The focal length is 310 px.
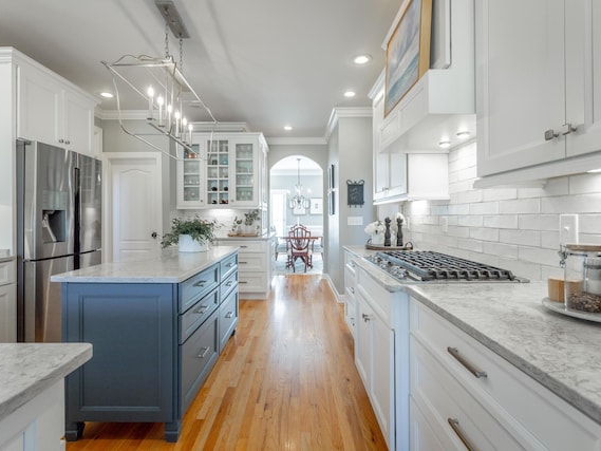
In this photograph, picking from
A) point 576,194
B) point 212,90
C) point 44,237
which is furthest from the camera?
point 212,90

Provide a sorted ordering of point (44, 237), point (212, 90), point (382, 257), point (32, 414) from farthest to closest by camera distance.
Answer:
point (212, 90)
point (44, 237)
point (382, 257)
point (32, 414)

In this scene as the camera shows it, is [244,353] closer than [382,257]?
No

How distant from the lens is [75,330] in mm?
1631

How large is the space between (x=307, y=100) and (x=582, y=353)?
3.95 metres

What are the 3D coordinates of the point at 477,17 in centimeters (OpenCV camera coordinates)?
(75, -88, 134)

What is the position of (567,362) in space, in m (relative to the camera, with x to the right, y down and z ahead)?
(0.52, 0.27, 0.62)

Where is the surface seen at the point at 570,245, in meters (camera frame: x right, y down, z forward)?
(0.81, 0.06, 0.95)

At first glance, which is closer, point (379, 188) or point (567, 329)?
point (567, 329)

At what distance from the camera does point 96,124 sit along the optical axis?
14.2 feet

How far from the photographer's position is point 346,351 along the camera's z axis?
2796 mm

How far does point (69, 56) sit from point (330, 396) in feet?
12.2

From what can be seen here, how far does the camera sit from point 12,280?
2325 mm

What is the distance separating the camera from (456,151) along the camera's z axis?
2.17 meters

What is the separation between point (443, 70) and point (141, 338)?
1959mm

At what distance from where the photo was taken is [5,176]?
2.37 metres

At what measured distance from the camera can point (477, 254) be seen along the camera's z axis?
1871 mm

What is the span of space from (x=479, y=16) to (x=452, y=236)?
1313mm

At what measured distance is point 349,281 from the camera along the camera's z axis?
2810 millimetres

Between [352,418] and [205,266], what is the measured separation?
4.24 feet

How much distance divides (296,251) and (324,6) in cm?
519

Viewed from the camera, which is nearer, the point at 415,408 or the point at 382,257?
the point at 415,408

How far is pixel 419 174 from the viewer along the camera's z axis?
2288 millimetres
